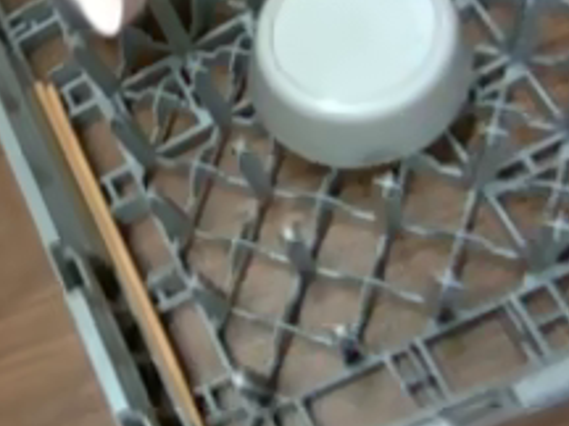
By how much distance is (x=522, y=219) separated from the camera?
1.642 ft

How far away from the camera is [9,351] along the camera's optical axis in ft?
1.720

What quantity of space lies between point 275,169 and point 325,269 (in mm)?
68

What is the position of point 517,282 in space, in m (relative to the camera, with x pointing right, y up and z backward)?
(0.116, -0.036, -0.494)

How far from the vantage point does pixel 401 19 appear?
44.8cm

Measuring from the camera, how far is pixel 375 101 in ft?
1.445

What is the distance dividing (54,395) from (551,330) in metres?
0.278

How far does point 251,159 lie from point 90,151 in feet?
0.393

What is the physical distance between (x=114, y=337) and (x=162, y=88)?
0.562 feet

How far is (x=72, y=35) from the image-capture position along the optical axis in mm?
555

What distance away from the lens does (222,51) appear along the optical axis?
542 mm

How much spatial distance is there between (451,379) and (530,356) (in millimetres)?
40

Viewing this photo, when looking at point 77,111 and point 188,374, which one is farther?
point 77,111

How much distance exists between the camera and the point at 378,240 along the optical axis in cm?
50.8

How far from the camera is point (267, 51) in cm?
45.3

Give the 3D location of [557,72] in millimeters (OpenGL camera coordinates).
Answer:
(142, 77, -519)

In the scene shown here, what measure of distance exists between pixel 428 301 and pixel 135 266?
0.166 metres

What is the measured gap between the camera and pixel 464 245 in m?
0.500

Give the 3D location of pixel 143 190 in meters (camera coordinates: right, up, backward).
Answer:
(-0.086, 0.014, -0.518)
